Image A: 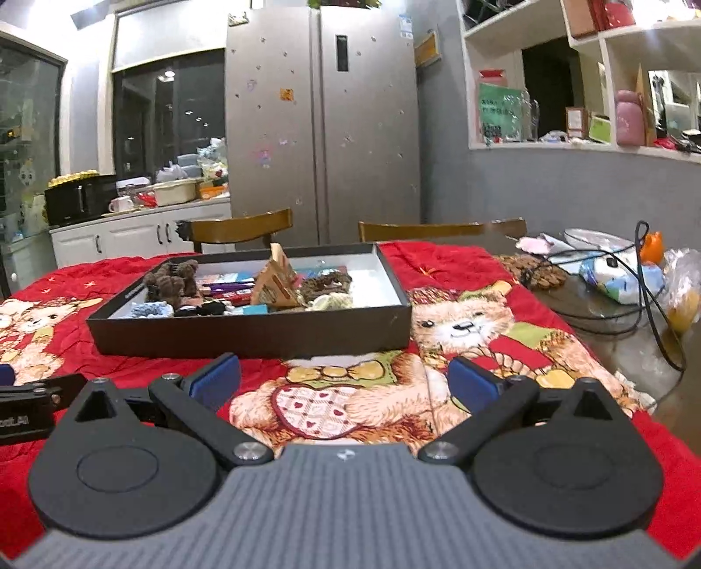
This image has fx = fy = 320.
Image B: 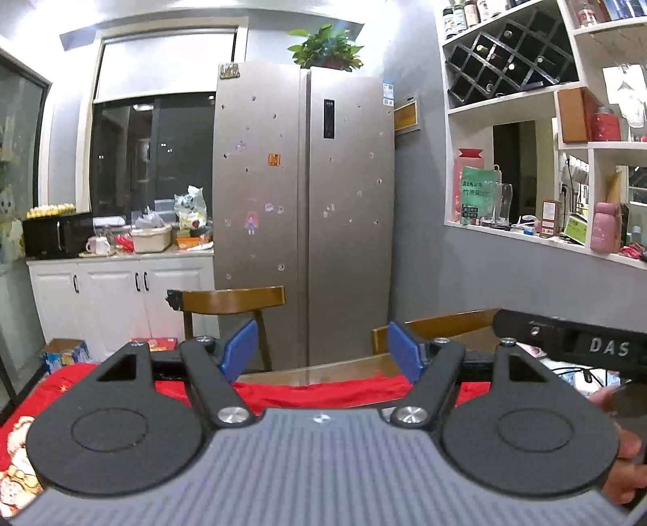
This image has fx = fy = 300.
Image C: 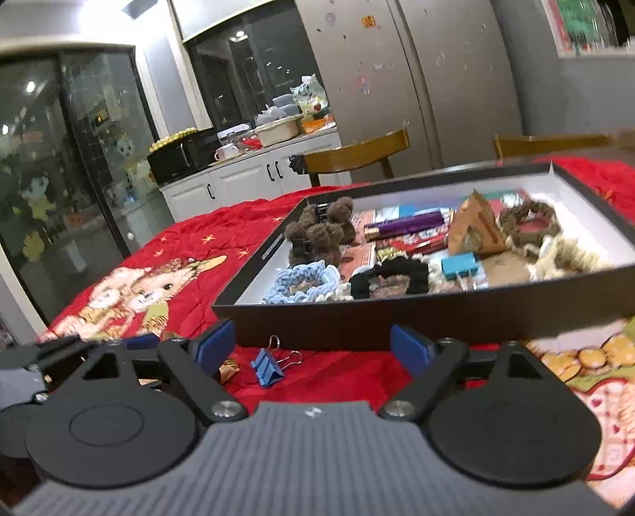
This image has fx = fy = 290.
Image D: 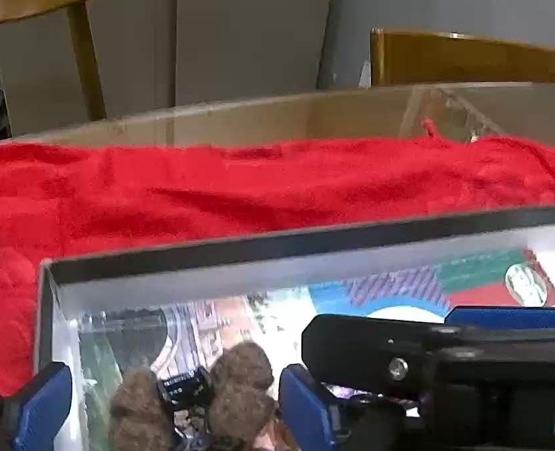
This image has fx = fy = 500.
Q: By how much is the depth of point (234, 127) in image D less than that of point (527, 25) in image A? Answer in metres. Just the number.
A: 0.43
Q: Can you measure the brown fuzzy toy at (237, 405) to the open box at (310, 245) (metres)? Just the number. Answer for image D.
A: 0.09
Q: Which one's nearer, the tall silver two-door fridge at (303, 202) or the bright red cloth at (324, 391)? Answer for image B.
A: bright red cloth
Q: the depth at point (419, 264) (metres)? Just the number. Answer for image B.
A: 1.52
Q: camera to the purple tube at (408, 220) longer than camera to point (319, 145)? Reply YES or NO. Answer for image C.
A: NO
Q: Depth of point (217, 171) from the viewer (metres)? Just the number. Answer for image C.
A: 1.86
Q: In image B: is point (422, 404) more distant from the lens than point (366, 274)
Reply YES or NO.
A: NO
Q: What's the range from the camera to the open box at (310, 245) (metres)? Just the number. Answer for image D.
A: 0.23
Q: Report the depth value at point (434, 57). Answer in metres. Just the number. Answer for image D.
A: 0.61
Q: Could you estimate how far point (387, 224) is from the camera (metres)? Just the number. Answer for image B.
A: 1.61
